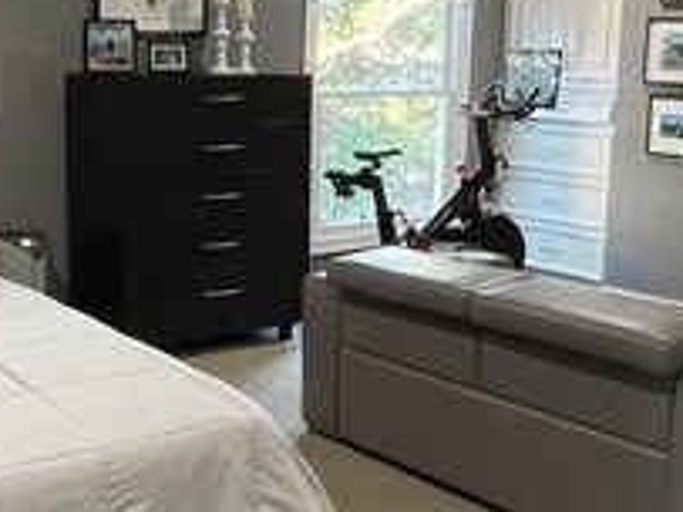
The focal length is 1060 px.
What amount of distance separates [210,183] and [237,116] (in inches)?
13.3

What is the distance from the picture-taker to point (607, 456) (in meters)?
3.06

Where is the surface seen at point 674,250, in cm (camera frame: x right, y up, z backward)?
(174, 4, -590)

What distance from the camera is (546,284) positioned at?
132 inches

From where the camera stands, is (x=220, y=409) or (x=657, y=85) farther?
(x=657, y=85)

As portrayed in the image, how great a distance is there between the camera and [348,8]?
19.9 ft

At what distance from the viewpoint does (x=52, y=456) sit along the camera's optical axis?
6.64ft

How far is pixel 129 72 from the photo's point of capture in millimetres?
4867

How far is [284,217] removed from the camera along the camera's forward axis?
202 inches

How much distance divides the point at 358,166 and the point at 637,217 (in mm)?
1574

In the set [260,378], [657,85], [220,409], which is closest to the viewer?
[220,409]

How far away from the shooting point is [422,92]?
259 inches

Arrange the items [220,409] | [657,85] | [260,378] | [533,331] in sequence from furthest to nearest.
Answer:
[657,85] > [260,378] > [533,331] > [220,409]

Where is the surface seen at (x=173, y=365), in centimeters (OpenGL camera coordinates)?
(-42, -27, -258)

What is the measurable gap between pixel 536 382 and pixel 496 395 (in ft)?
0.55

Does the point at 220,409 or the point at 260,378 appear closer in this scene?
the point at 220,409

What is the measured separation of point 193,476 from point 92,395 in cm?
32

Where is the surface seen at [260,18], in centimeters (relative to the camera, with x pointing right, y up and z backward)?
(-44, 126, -555)

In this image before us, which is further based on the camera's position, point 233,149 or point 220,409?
point 233,149

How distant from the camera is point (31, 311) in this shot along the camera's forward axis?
299 centimetres

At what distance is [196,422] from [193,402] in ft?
0.32

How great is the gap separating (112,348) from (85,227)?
2.25m

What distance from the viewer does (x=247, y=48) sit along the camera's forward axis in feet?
17.7
